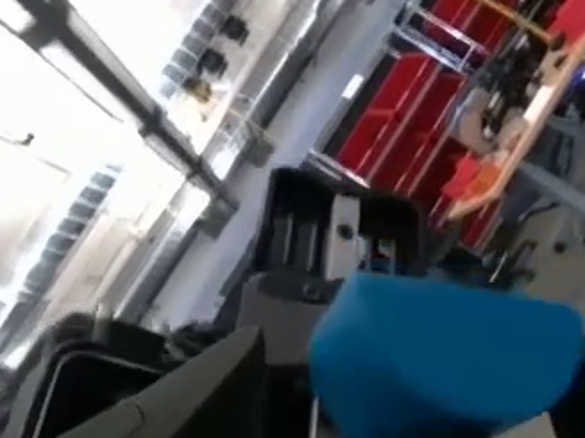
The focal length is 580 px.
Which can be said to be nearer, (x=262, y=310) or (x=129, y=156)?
(x=262, y=310)

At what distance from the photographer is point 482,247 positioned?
4041 mm

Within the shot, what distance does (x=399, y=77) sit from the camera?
4.21m

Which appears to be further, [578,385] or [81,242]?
[81,242]

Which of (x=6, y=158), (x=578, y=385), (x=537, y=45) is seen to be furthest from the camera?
(x=6, y=158)

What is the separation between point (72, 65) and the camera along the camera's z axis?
2.11 metres

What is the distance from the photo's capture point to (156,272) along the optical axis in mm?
4581

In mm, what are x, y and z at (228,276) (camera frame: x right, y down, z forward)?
(-501, 462, 4654)

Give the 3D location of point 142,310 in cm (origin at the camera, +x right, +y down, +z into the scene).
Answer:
(-118.5, 73.3, 469.1)

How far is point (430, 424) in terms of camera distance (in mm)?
85

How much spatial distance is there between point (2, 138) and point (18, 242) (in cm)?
85.2

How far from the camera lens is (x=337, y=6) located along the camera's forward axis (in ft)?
15.22

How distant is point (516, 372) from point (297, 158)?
174.90 inches

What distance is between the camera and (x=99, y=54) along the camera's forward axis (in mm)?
2188

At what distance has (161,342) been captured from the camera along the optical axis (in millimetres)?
182

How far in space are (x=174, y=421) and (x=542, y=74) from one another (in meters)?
2.61

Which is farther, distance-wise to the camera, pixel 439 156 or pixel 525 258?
pixel 439 156

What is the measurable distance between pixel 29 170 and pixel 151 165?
0.74 metres

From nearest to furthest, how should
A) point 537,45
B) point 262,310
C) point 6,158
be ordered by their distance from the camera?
1. point 262,310
2. point 537,45
3. point 6,158

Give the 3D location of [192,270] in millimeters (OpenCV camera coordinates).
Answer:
(-792, 423, 4715)

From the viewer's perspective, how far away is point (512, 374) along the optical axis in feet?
0.27

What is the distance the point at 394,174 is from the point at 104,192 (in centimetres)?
194.8

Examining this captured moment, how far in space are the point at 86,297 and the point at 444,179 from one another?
2.63 meters
